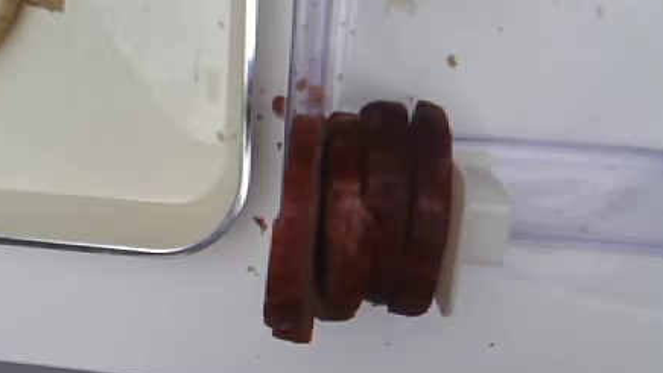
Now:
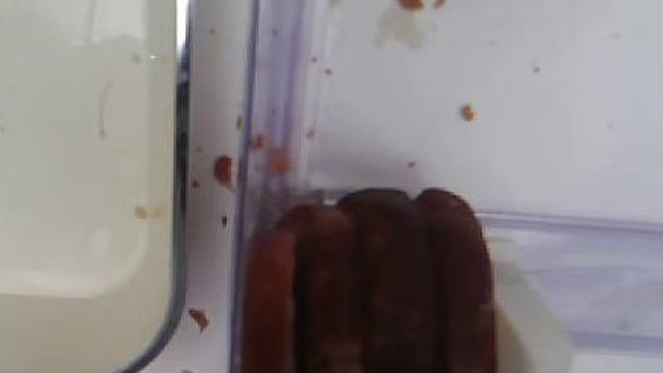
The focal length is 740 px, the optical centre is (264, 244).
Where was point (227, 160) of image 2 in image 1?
[281, 98]
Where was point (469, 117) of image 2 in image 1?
[453, 64]
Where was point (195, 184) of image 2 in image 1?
[260, 117]
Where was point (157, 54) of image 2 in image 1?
[235, 21]
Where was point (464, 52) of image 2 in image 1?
[447, 16]
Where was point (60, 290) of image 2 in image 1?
[162, 196]
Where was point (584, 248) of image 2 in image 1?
[546, 165]
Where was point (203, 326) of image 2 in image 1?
[263, 229]
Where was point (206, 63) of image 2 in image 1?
[268, 27]
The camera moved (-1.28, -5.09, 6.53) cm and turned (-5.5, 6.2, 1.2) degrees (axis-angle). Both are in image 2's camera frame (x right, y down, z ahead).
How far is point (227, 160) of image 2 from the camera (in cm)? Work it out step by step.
In image 1: (281, 98)
Lens distortion: small
Corrected for the turn = (281, 98) rotated by (5.5, -6.2, -1.2) degrees = (196, 22)
Shift in y = 22 − 160 = -138 px
Pixels from centre = 22 − 244 = -222 px
Depth = (focal length × move down − pixels from centre × move ahead) ÷ shift = (740 × (-5.09) − (-222) × 6.53) ÷ (-138) = (-3766.6 − (-1449.66)) ÷ (-138) = -2316.94 ÷ (-138) = 16.8 cm
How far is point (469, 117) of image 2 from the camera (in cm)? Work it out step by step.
In image 1: (453, 64)
Lens distortion: small
Corrected for the turn = (453, 64) rotated by (5.5, -6.2, -1.2) degrees = (369, -12)
Shift in y = -12 − 117 = -129 px
Pixels from centre = -12 − 244 = -256 px
Depth = (focal length × move down − pixels from centre × move ahead) ÷ shift = (740 × (-5.09) − (-256) × 6.53) ÷ (-129) = (-3766.6 − (-1671.68)) ÷ (-129) = -2094.92 ÷ (-129) = 16.2 cm
